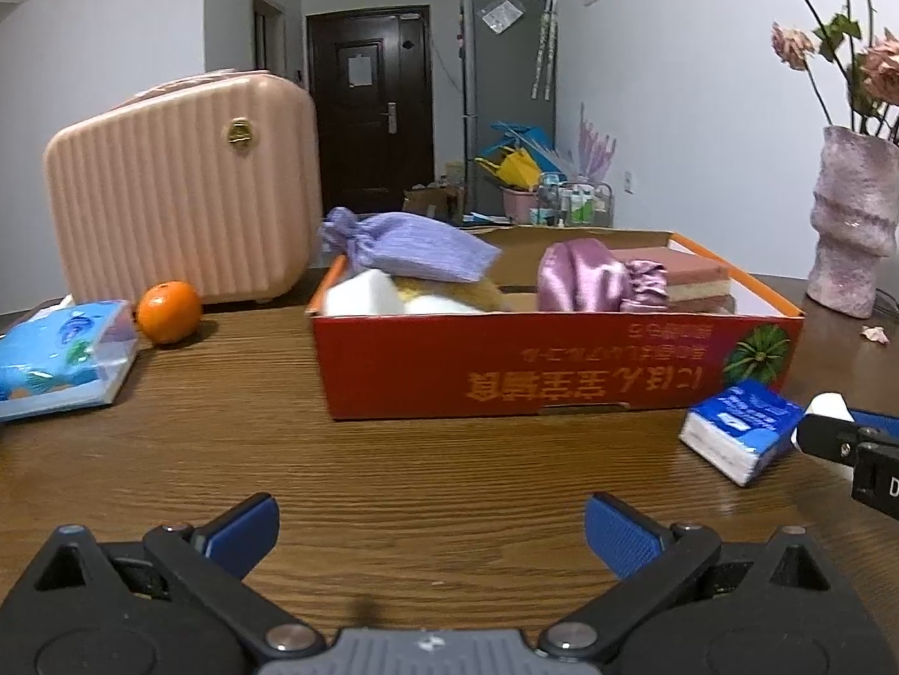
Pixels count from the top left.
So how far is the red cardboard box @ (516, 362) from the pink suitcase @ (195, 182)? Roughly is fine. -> About 352 millimeters
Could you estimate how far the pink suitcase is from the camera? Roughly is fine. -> About 395 millimeters
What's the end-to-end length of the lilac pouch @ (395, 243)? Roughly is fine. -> About 133 millimeters
